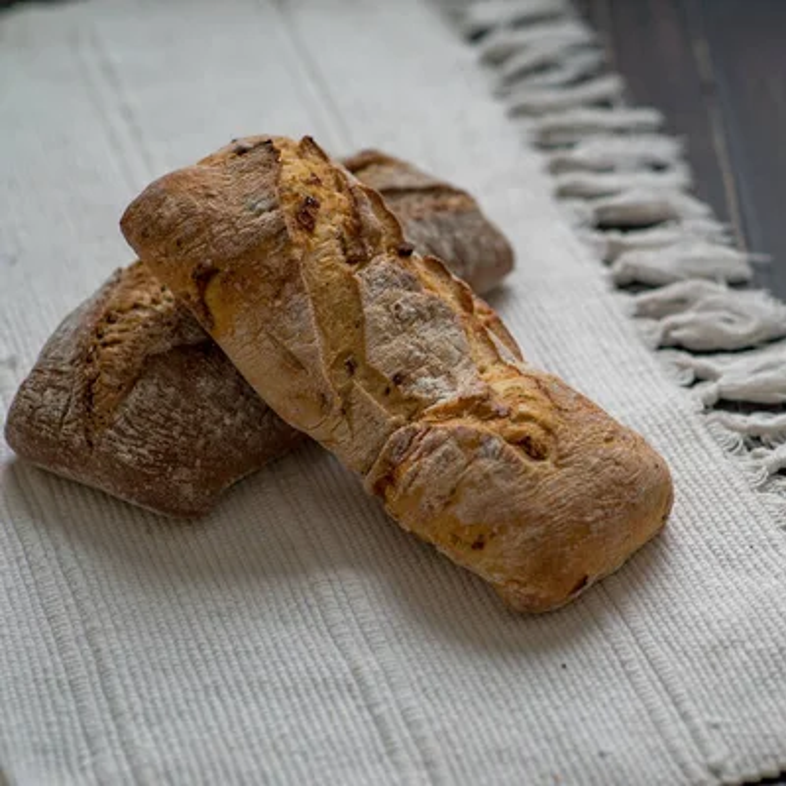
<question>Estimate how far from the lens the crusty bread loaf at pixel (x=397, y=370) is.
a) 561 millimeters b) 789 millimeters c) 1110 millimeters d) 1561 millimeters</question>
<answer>b</answer>
